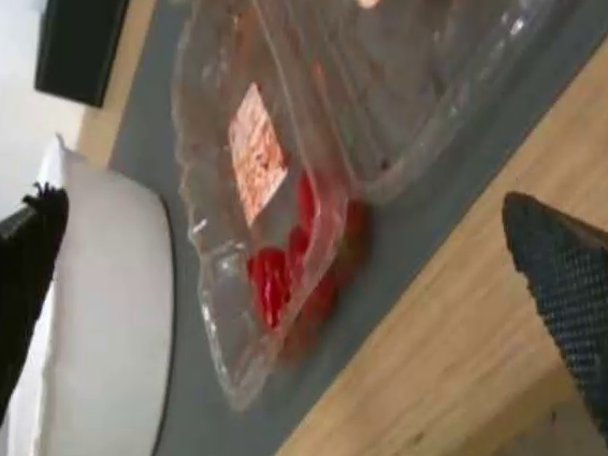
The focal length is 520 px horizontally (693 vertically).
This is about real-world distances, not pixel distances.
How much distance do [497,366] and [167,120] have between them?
0.35 metres

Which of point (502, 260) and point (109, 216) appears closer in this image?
point (502, 260)

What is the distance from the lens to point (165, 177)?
0.44 m

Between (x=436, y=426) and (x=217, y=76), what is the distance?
0.738 ft

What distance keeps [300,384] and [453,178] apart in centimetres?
10.5

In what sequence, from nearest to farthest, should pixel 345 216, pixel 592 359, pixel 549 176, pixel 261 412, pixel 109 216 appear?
pixel 592 359 → pixel 549 176 → pixel 345 216 → pixel 261 412 → pixel 109 216

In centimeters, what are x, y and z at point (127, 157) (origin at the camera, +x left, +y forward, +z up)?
(20.0, 56.5, 6.0)

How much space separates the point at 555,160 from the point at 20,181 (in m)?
0.98

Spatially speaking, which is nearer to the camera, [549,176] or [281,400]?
[549,176]

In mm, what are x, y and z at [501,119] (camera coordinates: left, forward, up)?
(-62, 172, 26)

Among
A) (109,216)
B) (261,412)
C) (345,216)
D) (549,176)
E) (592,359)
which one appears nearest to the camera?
(592,359)

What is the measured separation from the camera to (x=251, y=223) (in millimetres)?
270

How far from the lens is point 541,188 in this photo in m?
0.16

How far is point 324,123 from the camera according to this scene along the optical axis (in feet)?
0.73

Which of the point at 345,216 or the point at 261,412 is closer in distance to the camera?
the point at 345,216

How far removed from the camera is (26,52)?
2.586ft

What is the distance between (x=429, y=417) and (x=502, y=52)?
94 millimetres

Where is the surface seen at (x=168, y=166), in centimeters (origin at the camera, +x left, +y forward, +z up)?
(11.8, 43.7, 4.0)

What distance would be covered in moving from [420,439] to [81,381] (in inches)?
8.93

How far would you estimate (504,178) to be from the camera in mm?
169

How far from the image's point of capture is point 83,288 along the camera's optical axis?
1.082 feet

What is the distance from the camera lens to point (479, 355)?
17.2 centimetres

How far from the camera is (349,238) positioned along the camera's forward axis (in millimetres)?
226
